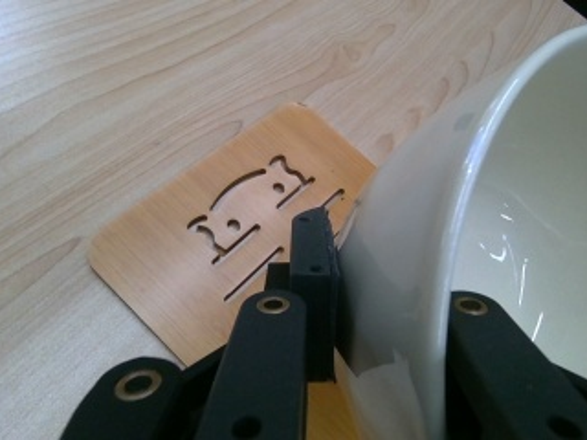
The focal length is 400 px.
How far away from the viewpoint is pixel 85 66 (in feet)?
0.67

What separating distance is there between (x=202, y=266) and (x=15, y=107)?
0.11m

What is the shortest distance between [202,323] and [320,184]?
9.0cm

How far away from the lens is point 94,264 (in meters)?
0.16

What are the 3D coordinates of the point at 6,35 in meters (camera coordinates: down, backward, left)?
(-0.091, -0.202, 0.141)

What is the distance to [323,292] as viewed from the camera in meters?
0.08

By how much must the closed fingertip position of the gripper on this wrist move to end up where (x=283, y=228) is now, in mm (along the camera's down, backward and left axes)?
(-4, -76, 20)

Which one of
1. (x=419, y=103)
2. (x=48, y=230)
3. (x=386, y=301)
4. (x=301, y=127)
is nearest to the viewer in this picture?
(x=386, y=301)

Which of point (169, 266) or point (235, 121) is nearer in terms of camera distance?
point (169, 266)

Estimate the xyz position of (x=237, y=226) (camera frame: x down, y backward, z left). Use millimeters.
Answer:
(3, -186, 26)

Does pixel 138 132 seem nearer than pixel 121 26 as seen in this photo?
Yes

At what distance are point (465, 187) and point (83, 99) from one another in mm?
194

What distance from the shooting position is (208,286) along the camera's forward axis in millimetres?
168

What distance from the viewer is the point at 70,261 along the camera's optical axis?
0.530ft

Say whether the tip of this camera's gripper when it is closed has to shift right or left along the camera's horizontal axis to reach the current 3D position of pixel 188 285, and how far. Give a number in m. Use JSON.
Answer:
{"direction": "left", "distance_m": 0.058}

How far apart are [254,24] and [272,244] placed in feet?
0.50

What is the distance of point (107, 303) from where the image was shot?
158 mm

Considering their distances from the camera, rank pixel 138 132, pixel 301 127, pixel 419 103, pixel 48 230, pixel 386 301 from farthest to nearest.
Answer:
pixel 419 103, pixel 301 127, pixel 138 132, pixel 48 230, pixel 386 301

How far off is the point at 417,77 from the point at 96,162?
0.21 m

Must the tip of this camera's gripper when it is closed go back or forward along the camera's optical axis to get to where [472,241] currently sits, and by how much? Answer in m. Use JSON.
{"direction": "forward", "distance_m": 0.053}

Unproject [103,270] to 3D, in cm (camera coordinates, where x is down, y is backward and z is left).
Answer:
(2.0, -16.1, 7.5)

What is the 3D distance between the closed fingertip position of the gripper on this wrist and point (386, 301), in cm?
4.5

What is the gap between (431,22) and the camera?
0.31 m

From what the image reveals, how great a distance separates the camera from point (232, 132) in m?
0.21

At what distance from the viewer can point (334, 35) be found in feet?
0.89

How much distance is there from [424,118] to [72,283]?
0.22 m

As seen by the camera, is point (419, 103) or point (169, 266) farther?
point (419, 103)
